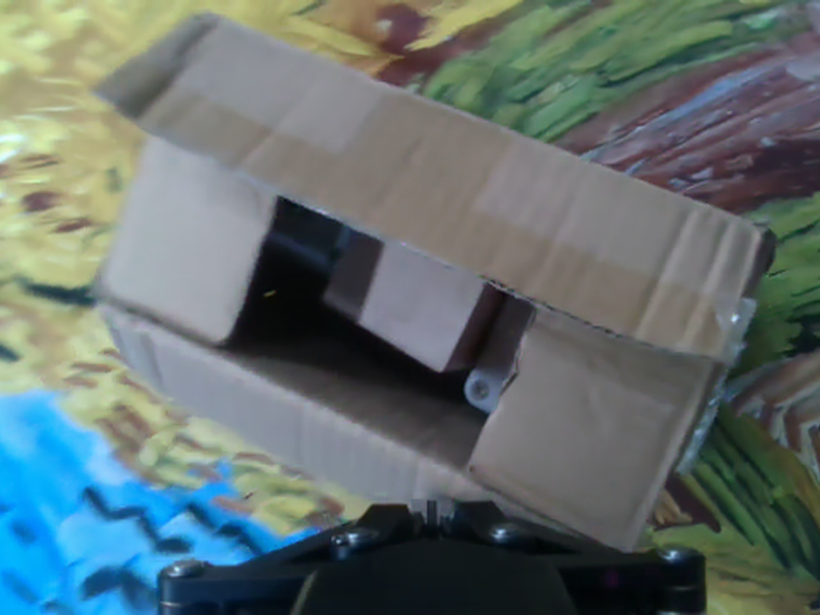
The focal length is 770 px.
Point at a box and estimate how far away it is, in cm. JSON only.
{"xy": [624, 265], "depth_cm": 21.5}
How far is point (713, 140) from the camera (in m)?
0.364
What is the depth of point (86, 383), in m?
0.443
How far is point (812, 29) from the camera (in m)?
0.354
